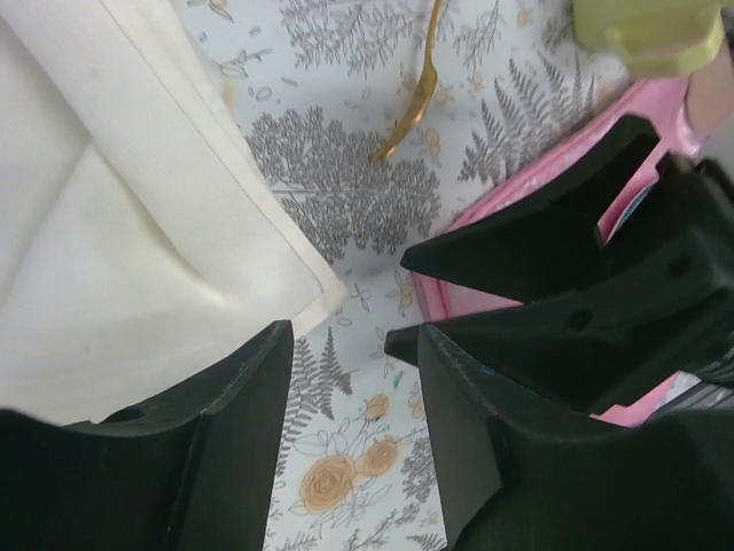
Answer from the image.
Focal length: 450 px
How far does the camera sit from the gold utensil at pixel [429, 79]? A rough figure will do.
25cm
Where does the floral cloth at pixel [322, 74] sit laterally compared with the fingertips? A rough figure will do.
left 2cm
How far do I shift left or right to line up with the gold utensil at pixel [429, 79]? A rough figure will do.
right 4cm
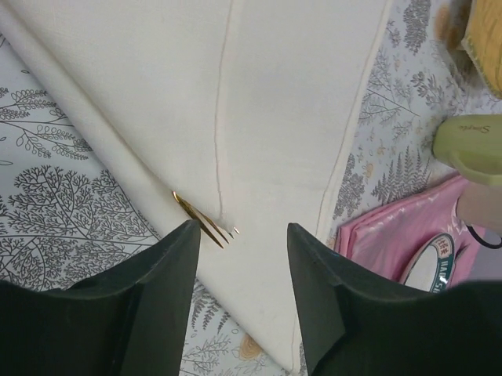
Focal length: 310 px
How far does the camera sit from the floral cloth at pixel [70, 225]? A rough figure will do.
18cm
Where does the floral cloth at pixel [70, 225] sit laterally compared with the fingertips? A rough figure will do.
left 10cm
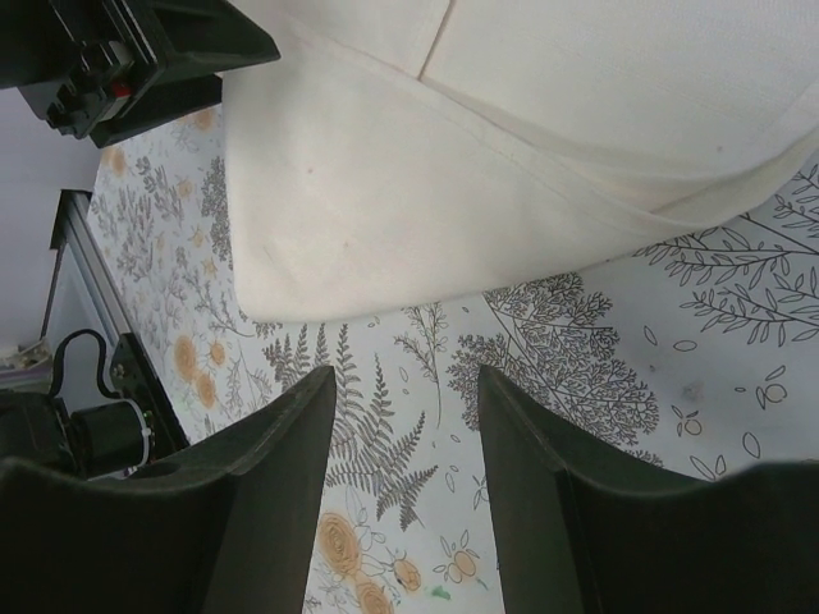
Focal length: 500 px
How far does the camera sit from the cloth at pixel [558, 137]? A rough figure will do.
20cm
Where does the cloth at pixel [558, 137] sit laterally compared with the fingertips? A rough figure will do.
right 6cm
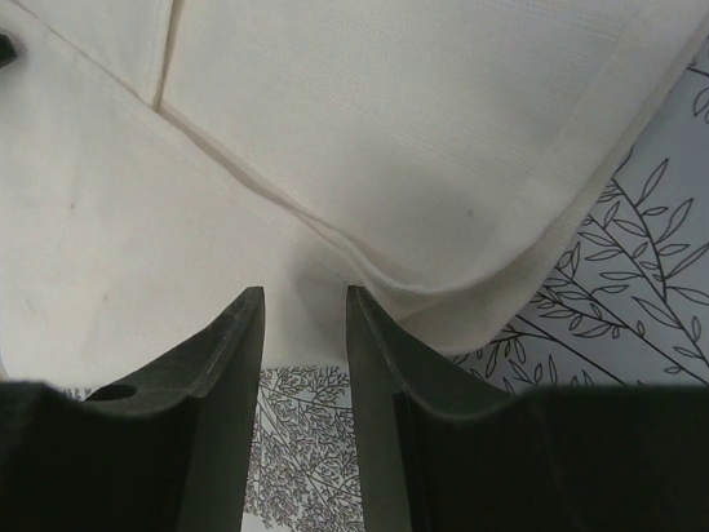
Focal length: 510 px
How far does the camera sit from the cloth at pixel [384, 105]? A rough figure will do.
14cm
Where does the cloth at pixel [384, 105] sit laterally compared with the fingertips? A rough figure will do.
right 2cm
